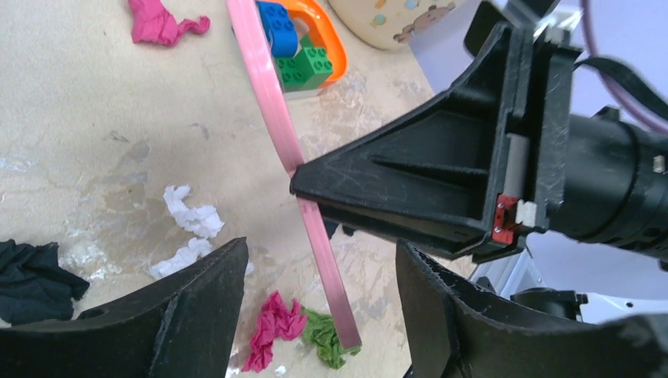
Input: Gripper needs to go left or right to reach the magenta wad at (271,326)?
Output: left
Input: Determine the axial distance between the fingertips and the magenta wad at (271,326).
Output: 2.0 cm
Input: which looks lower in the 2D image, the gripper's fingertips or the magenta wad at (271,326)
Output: the magenta wad at (271,326)
